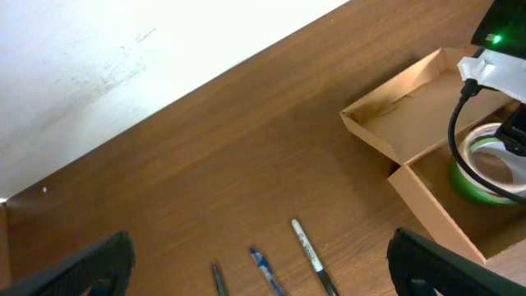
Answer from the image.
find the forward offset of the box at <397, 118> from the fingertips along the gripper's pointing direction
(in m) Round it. 0.32
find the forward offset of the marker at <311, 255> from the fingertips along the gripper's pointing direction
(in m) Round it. 0.23
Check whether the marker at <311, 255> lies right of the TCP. yes
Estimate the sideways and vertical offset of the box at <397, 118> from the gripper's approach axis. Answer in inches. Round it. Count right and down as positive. [8, 3]
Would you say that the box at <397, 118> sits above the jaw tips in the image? yes
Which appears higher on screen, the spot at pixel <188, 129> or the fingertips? the spot at pixel <188, 129>
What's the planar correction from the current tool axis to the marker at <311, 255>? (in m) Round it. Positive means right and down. [0.07, 0.26]
